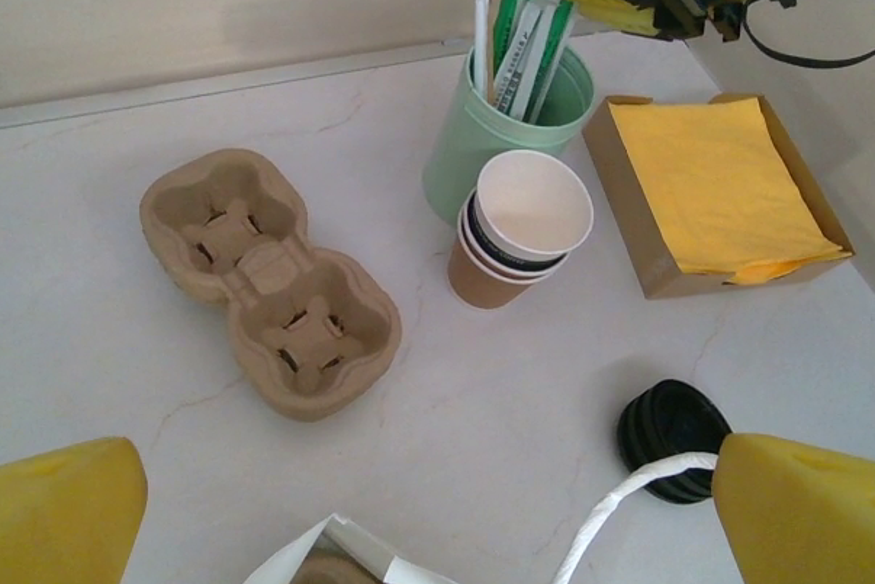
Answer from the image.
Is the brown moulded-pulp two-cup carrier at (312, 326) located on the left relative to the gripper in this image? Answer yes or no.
yes

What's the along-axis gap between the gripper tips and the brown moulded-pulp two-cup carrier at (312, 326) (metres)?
0.296 m

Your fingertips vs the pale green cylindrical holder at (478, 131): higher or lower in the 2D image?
lower

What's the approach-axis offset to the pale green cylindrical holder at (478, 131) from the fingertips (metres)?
0.362 m

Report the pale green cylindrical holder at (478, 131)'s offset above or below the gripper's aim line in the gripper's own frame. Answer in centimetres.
down by 3.2 cm

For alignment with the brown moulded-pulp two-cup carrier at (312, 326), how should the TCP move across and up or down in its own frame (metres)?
left by 0.084 m, down by 0.165 m

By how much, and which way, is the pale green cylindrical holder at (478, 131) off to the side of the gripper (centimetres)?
right by 4.1 cm

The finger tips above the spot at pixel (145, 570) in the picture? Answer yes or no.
yes

